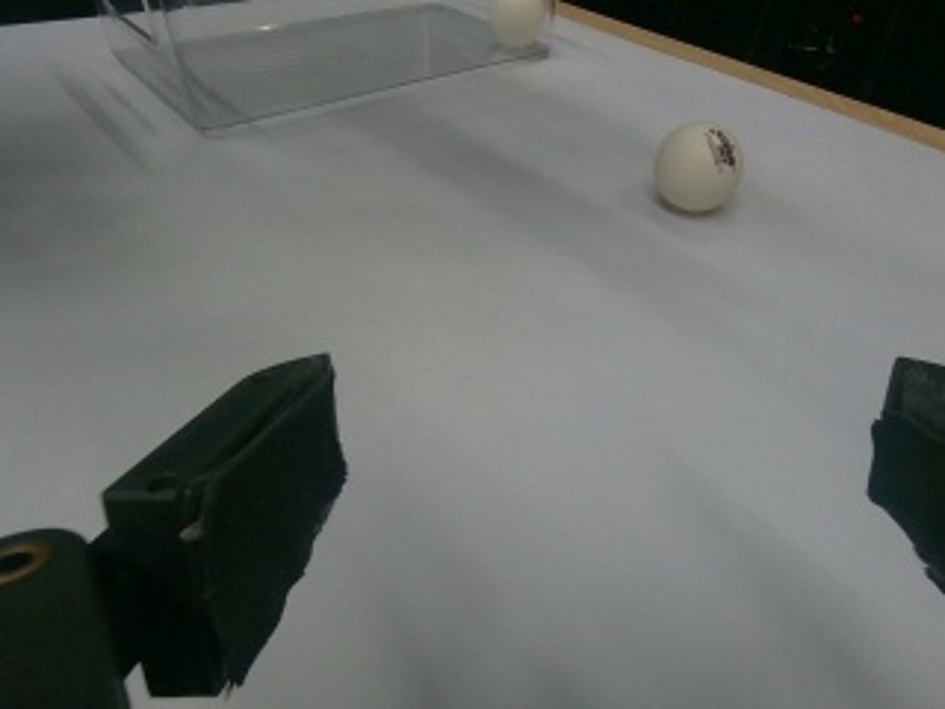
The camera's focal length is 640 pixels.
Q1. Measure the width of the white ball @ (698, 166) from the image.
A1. About 3.7 centimetres

